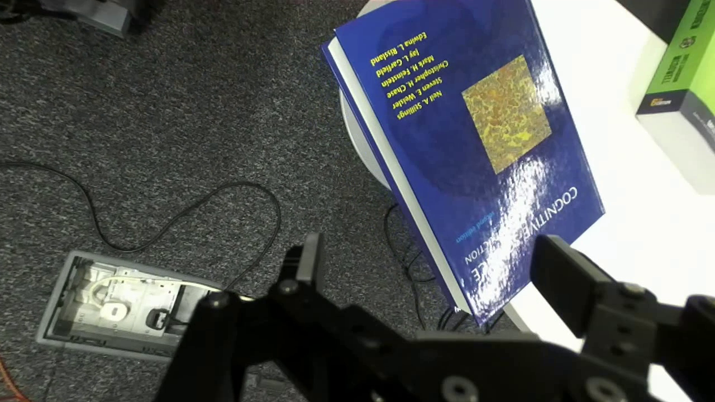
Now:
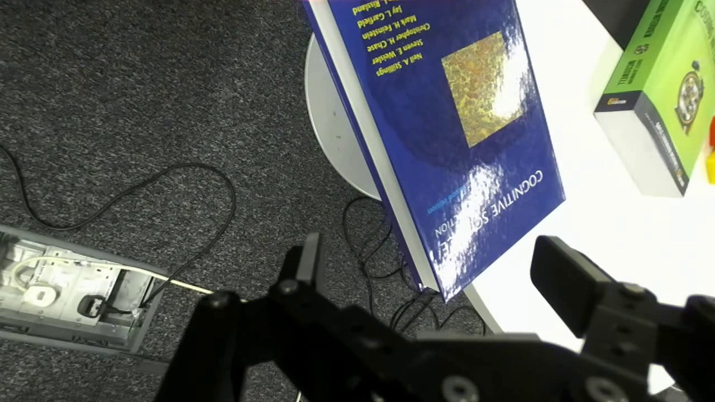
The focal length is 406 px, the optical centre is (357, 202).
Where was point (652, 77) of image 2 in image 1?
[700, 73]
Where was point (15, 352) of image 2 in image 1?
[96, 362]
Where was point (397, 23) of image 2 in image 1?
[415, 66]
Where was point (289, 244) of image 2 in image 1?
[333, 253]
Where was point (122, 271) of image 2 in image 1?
[181, 286]
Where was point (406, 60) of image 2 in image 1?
[426, 100]
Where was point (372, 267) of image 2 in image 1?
[417, 271]
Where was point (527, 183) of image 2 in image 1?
[560, 201]
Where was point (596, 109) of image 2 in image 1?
[639, 111]
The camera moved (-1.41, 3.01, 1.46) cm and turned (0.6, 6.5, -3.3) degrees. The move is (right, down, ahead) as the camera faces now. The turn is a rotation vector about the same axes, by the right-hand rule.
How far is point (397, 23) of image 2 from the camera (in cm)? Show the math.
Match in image 1: (415, 66)
Lens distortion: small
With the camera's turn undone = (415, 66) rotated by (-0.6, -6.5, 3.3) degrees = (376, 74)
Shift in y = 74 - 23 = 51 px
Pixels from centre = 74 - 202 = -128 px
Depth = (focal length * move down - pixels from centre * move ahead) / shift = (406 * 3.01 - (-128) * 1.46) / 51 = (1222.06 - (-186.88)) / 51 = 1408.94 / 51 = 27.6 cm
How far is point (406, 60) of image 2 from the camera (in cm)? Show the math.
Match in image 1: (426, 100)
Lens distortion: small
With the camera's turn undone = (426, 100) rotated by (-0.6, -6.5, 3.3) degrees = (385, 109)
Shift in y = 109 - 60 = 49 px
Pixels from centre = 109 - 202 = -93 px
Depth = (focal length * move down - pixels from centre * move ahead) / shift = (406 * 3.01 - (-93) * 1.46) / 49 = (1222.06 - (-135.78)) / 49 = 1357.84 / 49 = 27.7 cm
